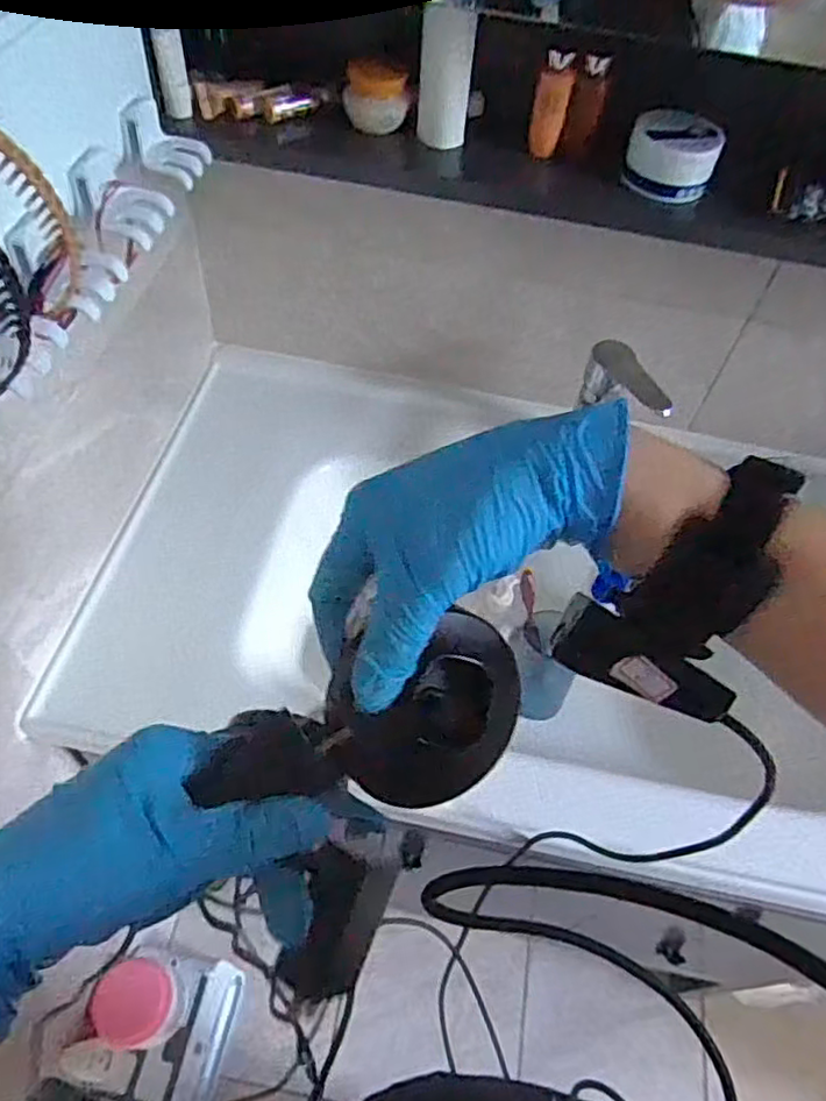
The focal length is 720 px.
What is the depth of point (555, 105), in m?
0.56
